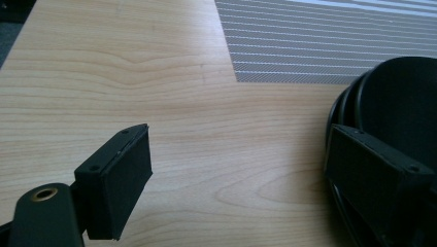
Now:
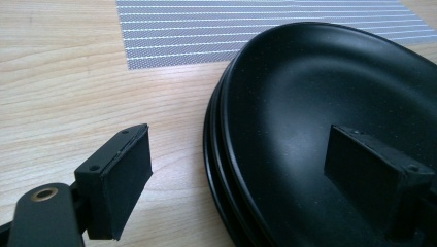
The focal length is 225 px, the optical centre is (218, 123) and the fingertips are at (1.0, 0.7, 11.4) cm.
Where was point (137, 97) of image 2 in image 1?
[247, 109]
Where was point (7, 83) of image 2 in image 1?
[141, 83]
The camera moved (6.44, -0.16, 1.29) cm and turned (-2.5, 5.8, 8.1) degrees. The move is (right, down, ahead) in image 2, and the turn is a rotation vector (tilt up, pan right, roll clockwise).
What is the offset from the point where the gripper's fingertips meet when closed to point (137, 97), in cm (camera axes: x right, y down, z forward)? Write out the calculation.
Same point in image 1: (247, 109)
Lens distortion: small
Corrected for the turn = (247, 109) rotated by (2.5, -5.8, -8.1) degrees = (221, 97)
Disparity in x = 221 - 137 = 84 px
Pixels from centre = 221 - 218 = 3 px
Depth = (focal length * move right - pixels from centre * move ahead) / disparity = (225 * 6.44 - 3 * 1.29) / 84 = (1449 - 3.87) / 84 = 1445.13 / 84 = 17.2 cm
Right of the camera = (x - centre x) * depth / focal length = (137 - 218) * 17.2 / 225 = -6.2 cm
Down from the camera = (y - centre y) * depth / focal length = (97 - 123) * 17.2 / 225 = -2.0 cm
Offset = (right, down, depth) - fingertips = (-6.2, -2.0, 17.2) - (1.0, 0.7, 11.4) = (-7.2, -2.7, 5.8) cm
Between the fingers? no
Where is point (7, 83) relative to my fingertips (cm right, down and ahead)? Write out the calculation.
Same point in image 1: (141, 83)
Lens distortion: small
Corrected for the turn = (141, 83) rotated by (2.5, -5.8, -8.1) degrees = (108, 84)
Disparity in x = 108 - 7 = 101 px
Pixels from centre = 108 - 218 = -110 px
Depth = (focal length * move right - pixels from centre * move ahead) / disparity = (225 * 6.44 - (-110) * 1.29) / 101 = (1449 - (-141.9)) / 101 = 1590.9 / 101 = 15.8 cm
Right of the camera ≈ -15.0 cm
Down from the camera ≈ -2.8 cm
Offset = (right, down, depth) - fingertips = (-15.0, -2.8, 15.8) - (1.0, 0.7, 11.4) = (-16.0, -3.5, 4.4) cm
Between the fingers? no
